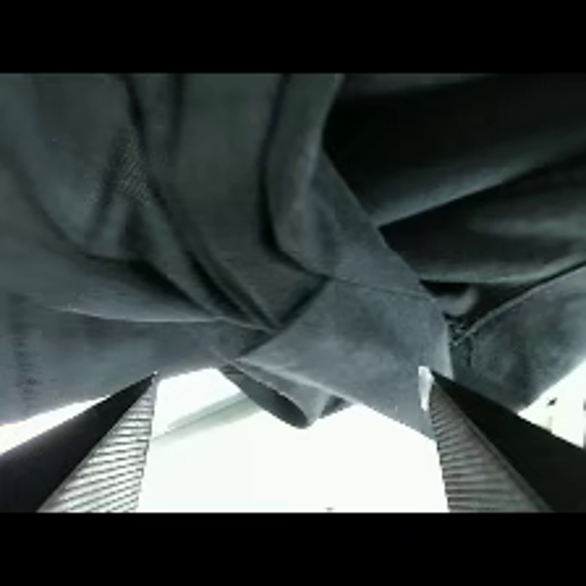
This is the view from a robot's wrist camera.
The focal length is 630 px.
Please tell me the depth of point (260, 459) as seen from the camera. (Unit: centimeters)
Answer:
30.0
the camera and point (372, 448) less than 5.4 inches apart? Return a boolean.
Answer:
False
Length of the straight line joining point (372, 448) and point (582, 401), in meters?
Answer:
0.218
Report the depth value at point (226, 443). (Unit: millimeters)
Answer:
287
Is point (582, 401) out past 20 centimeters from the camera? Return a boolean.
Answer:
True
